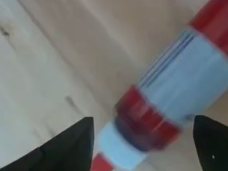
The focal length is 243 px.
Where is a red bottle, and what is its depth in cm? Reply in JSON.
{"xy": [198, 59], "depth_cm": 10.9}
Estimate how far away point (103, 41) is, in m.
0.16
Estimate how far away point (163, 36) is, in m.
0.15
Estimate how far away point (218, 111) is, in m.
0.14
